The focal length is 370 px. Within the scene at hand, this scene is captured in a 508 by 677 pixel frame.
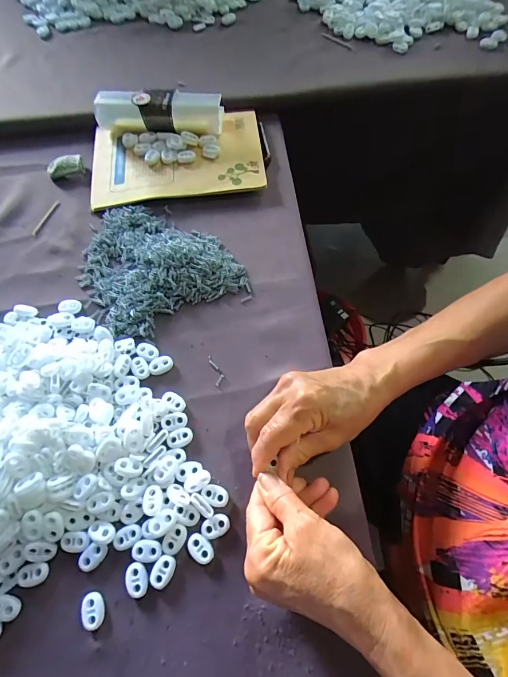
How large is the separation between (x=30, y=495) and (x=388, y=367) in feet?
0.982

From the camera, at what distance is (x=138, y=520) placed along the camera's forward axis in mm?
289

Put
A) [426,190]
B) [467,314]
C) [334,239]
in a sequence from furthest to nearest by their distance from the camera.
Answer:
[334,239]
[426,190]
[467,314]

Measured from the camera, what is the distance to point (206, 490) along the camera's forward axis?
295 millimetres

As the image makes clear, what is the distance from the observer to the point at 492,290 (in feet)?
1.004

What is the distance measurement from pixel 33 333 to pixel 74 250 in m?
0.109

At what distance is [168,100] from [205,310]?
26.8 cm

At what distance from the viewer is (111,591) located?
10.77 inches

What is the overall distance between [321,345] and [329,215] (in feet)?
1.521

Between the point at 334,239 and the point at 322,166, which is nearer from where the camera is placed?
the point at 322,166

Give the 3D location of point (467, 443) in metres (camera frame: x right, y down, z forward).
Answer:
(0.172, 0.085, 0.296)

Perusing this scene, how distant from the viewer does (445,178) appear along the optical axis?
599mm

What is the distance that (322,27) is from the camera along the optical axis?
556 mm

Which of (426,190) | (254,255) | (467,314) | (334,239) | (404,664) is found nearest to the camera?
(404,664)

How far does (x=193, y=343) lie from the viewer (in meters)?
0.358

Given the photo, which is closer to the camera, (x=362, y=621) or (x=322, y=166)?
(x=362, y=621)

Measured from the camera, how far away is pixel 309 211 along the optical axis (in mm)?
723

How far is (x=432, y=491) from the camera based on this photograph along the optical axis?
303 mm

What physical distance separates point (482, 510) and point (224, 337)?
24.8cm

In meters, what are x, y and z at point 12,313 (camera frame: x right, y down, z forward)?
(-0.245, -0.026, 0.372)

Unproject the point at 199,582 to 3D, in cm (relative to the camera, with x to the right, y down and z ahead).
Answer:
(-4.1, 18.2, 27.3)

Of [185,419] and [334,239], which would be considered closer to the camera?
[185,419]

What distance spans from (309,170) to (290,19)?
22.2 cm
